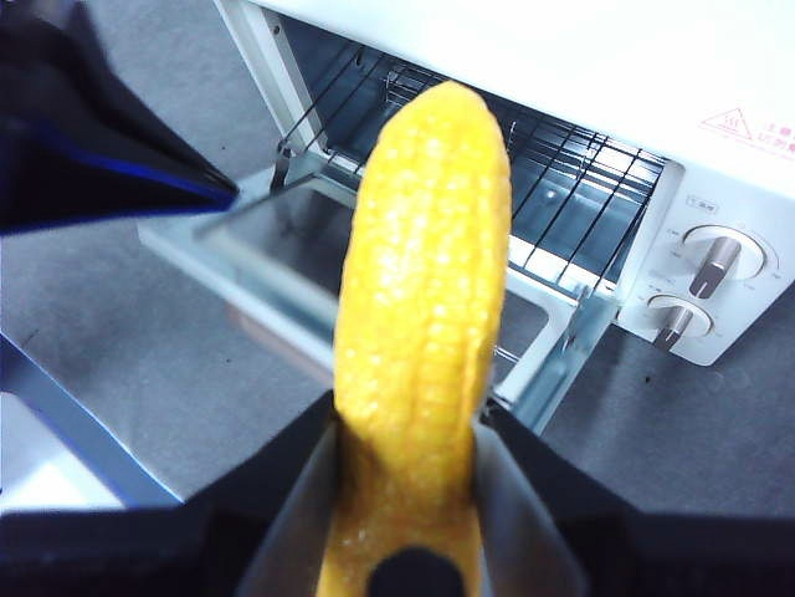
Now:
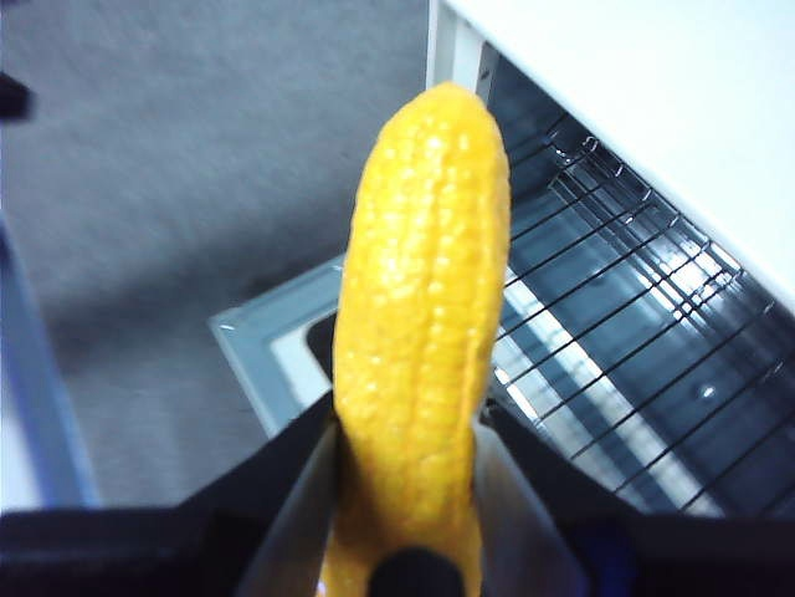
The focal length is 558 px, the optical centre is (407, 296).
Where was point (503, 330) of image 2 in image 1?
hidden
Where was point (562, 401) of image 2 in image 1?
hidden
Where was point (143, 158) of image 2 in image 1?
hidden
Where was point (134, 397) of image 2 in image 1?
[141, 387]
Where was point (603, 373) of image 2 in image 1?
hidden
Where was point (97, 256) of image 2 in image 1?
[68, 303]
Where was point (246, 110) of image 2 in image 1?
hidden
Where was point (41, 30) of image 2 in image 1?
out of view
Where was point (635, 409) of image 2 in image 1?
hidden
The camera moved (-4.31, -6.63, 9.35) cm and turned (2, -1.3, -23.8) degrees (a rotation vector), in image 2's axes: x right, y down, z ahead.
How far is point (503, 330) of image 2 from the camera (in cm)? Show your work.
Same point in image 1: hidden, so can't triangulate
Estimated depth ≈ 38.5 cm
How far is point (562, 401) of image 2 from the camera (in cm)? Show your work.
Same point in image 1: hidden, so can't triangulate
Estimated depth ≈ 36.1 cm
